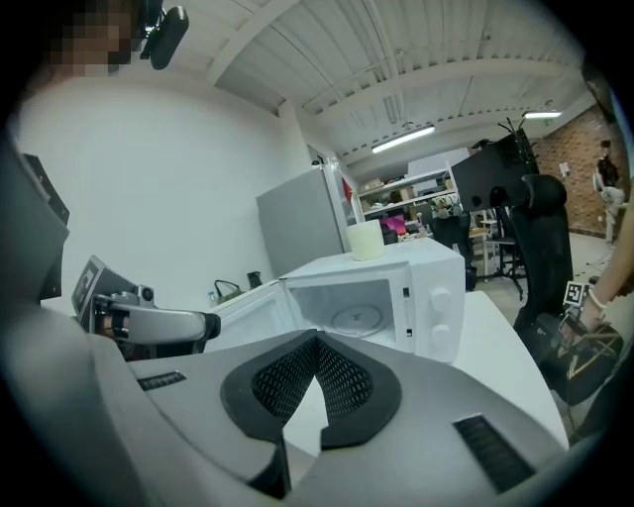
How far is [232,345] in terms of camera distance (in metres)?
0.290

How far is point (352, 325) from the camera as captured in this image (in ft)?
1.536

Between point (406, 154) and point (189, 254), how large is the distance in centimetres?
426.3

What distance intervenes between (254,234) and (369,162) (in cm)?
357.3

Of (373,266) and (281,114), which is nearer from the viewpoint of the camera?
(373,266)

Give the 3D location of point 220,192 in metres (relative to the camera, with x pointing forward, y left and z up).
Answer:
(0.888, 0.669, 0.387)

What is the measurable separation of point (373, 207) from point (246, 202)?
2.982 meters

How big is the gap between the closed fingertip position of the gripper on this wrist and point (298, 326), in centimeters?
42.0

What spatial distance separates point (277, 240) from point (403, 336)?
34.76 inches

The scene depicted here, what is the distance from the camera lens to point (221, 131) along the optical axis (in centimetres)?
91.6

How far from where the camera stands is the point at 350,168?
362.2 centimetres

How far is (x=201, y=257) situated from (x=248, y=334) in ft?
2.159

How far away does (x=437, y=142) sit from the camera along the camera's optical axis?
251.5cm

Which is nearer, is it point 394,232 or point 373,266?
point 373,266

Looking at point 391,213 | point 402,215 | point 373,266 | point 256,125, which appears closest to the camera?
point 373,266

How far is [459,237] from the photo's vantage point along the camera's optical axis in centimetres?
150.0

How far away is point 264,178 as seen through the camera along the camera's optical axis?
4.062ft

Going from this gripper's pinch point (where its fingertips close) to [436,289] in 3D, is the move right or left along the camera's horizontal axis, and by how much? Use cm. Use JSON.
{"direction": "right", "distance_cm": 22.1}

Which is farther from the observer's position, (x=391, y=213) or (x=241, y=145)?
(x=391, y=213)

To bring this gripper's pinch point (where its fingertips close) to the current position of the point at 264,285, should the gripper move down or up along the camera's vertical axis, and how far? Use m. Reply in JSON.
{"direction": "down", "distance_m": 0.051}

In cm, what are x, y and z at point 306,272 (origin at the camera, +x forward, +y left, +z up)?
(43.3, 3.5, -6.8)

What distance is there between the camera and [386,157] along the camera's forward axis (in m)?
3.177

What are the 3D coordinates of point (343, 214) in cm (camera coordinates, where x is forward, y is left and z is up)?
(78.5, -13.1, 18.6)

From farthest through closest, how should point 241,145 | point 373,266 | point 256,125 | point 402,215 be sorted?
point 402,215 > point 256,125 > point 241,145 > point 373,266

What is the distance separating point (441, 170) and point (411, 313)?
368.2 centimetres

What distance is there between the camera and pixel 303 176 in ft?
2.767

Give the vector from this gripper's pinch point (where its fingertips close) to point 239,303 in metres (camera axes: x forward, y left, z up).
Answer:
(0.215, 0.181, -0.075)
